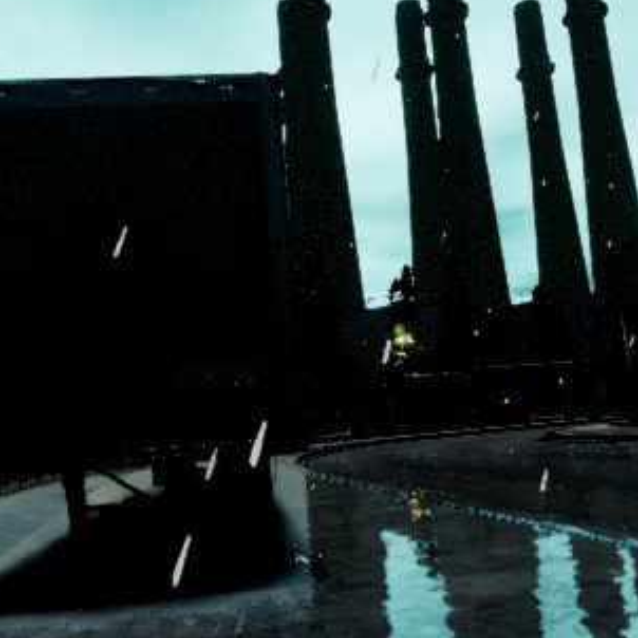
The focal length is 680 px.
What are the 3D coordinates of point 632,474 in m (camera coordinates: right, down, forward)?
(5.85, 2.95, 12.72)

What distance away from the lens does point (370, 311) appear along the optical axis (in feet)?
239

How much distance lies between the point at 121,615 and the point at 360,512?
4.44m

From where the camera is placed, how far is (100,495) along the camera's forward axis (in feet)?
46.7

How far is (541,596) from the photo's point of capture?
3.82 m

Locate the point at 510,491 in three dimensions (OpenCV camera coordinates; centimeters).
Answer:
(323, 297, 1149)

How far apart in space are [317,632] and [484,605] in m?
0.97

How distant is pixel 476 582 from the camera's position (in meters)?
4.27

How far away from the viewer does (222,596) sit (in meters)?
4.37

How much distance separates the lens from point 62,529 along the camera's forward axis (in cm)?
873

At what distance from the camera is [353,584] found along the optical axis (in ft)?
14.6

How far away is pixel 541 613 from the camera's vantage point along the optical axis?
3.50 metres

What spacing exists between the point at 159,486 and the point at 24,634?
1198cm

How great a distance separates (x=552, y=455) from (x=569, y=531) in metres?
15.0

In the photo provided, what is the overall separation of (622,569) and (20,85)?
5.37 meters

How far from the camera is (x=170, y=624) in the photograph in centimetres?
381

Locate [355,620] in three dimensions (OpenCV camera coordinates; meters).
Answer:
(0.20, 1.65, 3.63)
